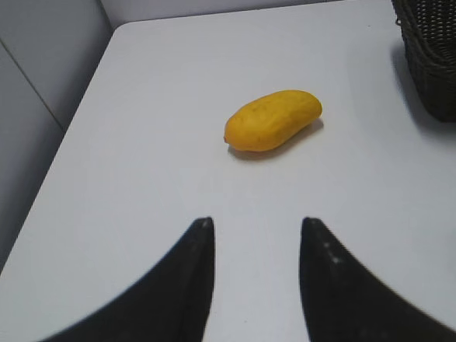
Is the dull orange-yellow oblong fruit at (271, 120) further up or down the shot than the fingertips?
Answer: Up.
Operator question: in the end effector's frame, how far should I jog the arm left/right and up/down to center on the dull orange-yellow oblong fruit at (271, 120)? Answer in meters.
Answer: Right: 0.021m / down: 0.058m.
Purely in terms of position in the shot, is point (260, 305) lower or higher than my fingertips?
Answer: Lower.
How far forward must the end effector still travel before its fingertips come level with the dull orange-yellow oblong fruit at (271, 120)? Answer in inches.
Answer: 13.0in.
